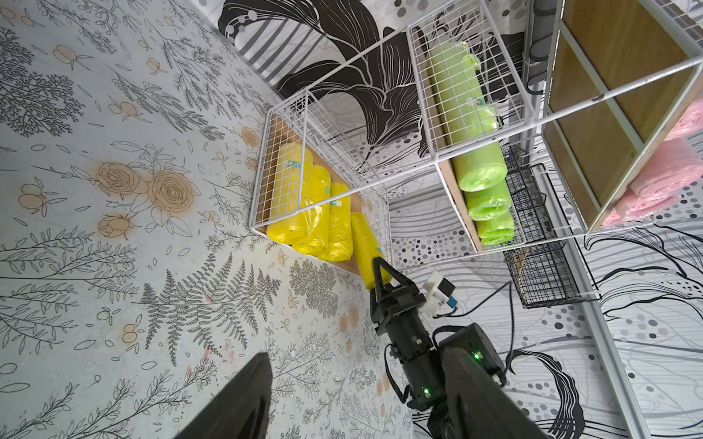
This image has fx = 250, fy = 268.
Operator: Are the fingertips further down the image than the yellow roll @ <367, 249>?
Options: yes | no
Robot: yes
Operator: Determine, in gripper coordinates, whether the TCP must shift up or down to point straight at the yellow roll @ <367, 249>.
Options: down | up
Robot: down
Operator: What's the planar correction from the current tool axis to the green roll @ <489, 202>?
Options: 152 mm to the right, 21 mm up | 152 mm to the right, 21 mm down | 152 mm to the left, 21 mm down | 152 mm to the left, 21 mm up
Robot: 152 mm to the right, 21 mm down
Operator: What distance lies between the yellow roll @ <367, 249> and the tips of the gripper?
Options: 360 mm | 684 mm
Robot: 360 mm
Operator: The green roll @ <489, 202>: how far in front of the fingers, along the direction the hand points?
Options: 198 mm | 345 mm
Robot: 198 mm
